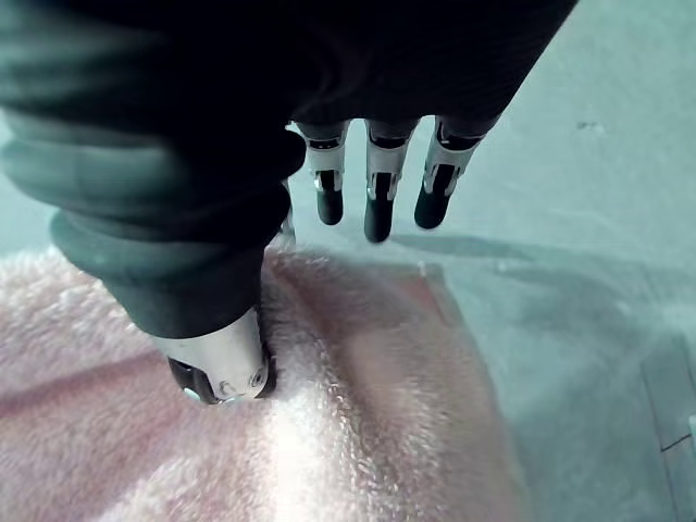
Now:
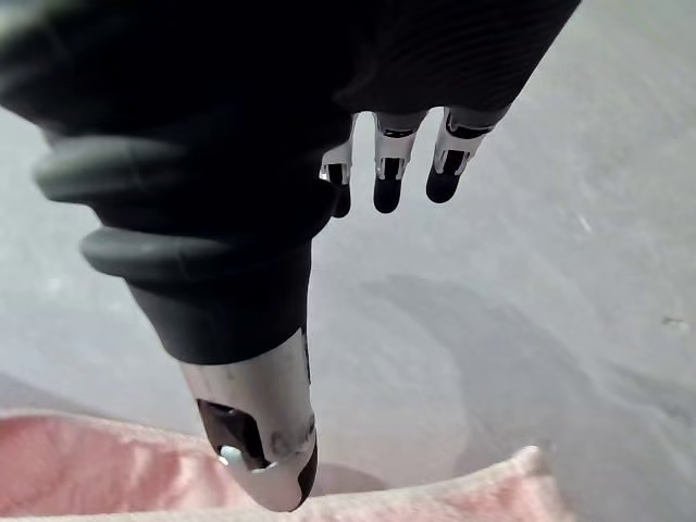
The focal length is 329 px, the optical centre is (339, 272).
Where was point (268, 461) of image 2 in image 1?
on the gripper
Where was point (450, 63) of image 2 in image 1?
on the gripper
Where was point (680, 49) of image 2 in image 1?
out of view
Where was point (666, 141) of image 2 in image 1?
out of view
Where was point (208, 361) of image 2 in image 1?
on the gripper
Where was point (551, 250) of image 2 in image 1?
hidden
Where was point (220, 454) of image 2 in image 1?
on the gripper
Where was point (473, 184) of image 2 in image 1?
hidden
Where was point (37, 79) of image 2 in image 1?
on the gripper
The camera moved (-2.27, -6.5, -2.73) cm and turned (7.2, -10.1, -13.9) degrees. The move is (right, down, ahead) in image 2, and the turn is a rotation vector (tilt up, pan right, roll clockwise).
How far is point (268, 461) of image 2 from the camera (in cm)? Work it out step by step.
In image 1: it moves with the camera, so can't triangulate
Estimated depth ~ 7.4 cm
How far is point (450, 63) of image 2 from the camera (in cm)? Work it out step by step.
In image 1: it moves with the camera, so can't triangulate
Estimated depth ~ 6.3 cm
